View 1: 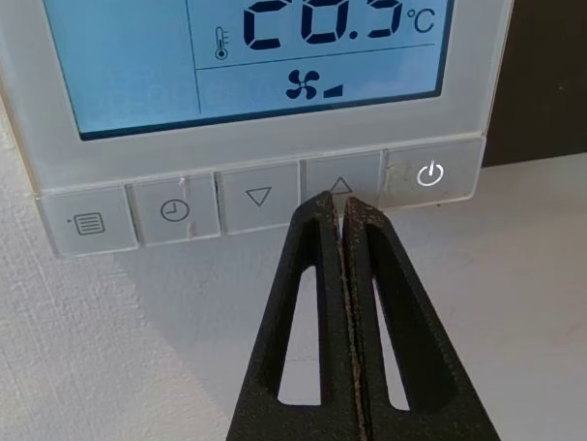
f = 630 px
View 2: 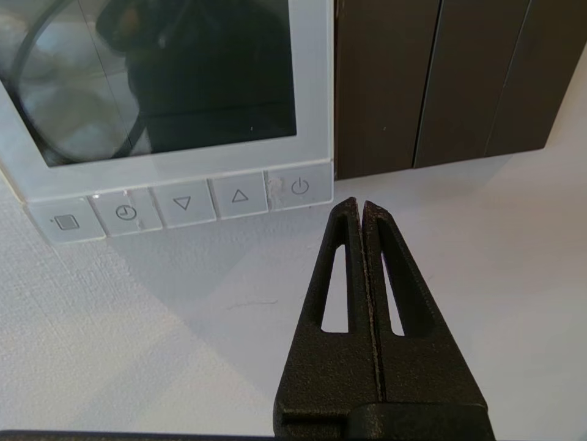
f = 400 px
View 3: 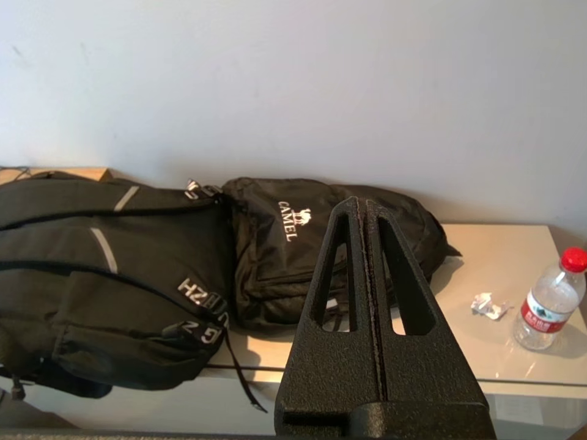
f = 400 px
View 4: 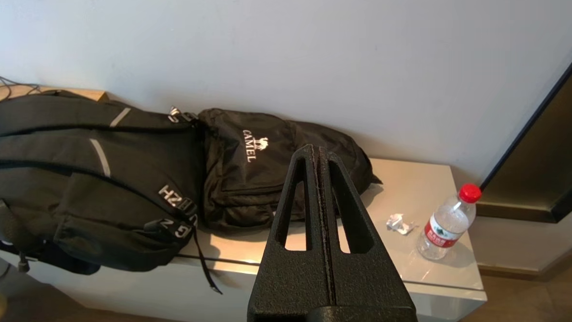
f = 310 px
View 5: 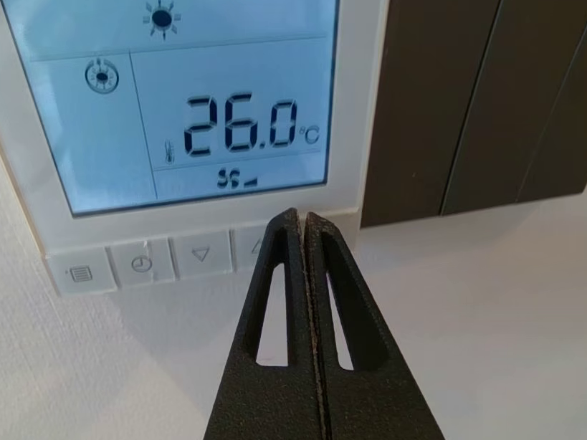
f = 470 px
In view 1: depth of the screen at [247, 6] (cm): 9.9
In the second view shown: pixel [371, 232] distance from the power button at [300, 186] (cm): 2.8
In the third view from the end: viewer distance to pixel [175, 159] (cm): 82.5
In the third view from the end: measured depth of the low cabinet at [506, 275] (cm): 70.8
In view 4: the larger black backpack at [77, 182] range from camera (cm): 51.9
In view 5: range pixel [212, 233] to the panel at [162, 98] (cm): 3.8
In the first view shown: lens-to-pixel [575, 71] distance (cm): 13.3
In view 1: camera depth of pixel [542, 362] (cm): 19.4
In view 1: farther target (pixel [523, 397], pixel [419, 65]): pixel [523, 397]
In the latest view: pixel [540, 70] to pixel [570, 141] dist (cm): 3.2
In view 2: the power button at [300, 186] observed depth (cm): 12.6
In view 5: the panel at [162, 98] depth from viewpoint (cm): 10.0
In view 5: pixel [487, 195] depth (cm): 15.7
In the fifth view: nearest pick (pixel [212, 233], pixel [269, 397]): pixel [269, 397]
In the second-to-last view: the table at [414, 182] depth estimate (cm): 79.1
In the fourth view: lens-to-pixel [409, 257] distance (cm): 65.2
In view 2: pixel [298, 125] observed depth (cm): 11.3
